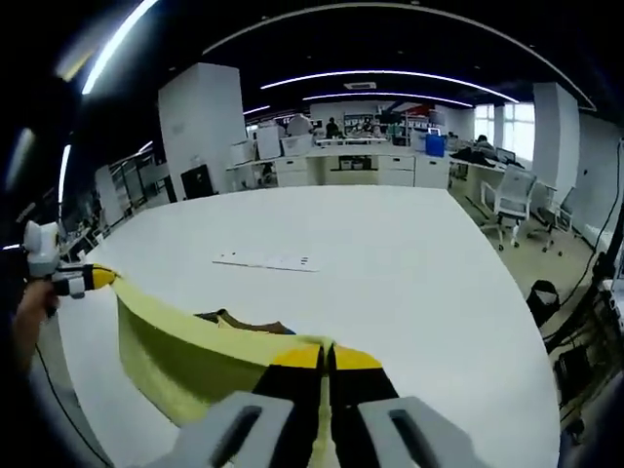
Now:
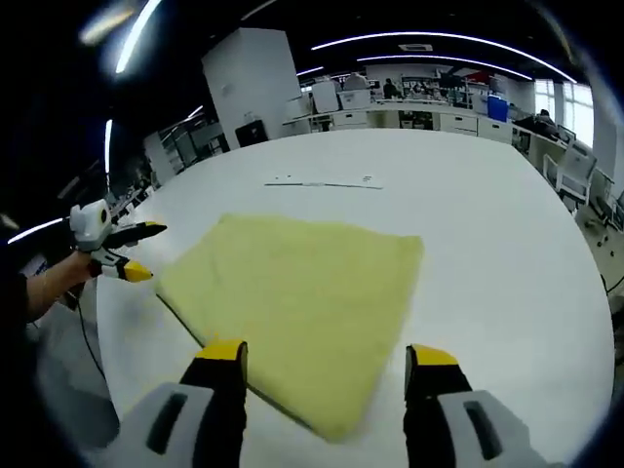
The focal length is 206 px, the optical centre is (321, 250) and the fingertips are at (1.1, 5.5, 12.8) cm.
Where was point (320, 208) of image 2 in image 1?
[265, 296]
